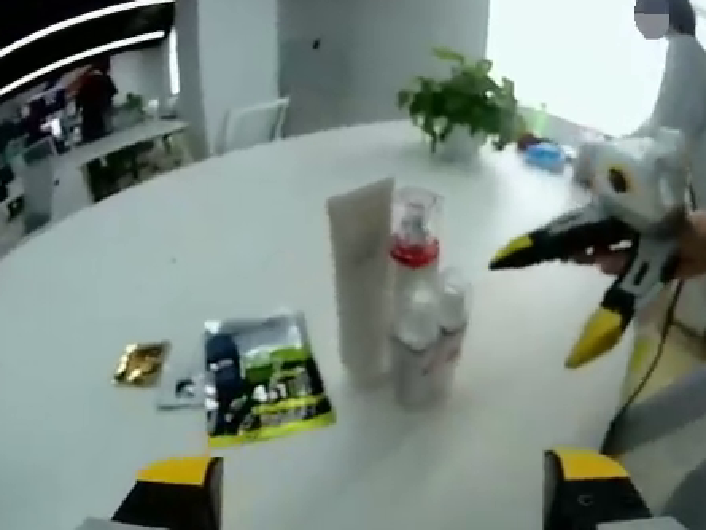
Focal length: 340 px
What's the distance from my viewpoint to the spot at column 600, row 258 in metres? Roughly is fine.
Its depth is about 0.25 m.
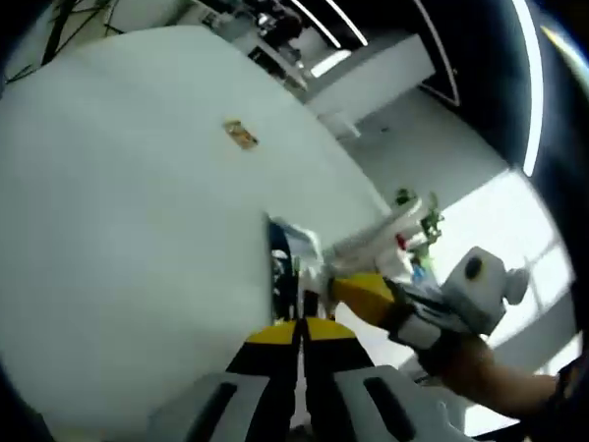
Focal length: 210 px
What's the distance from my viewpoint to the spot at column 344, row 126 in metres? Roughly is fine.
Its depth is about 1.26 m.
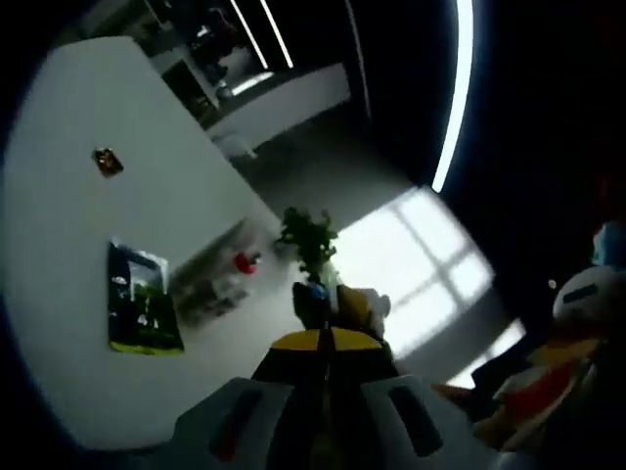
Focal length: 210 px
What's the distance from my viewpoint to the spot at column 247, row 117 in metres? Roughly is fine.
Its depth is about 2.43 m.
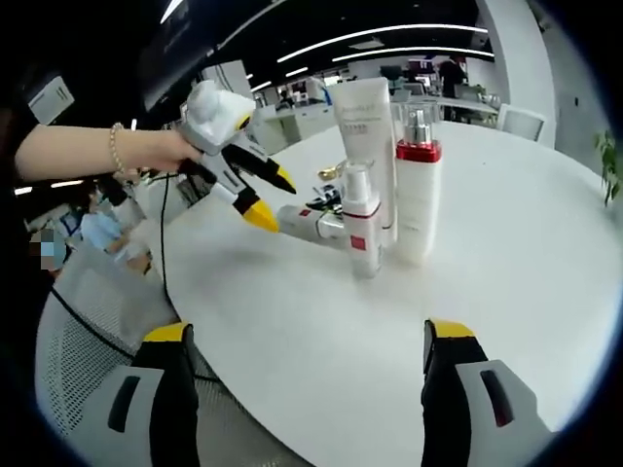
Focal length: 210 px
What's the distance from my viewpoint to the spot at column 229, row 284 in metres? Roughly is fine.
Its depth is about 0.26 m.
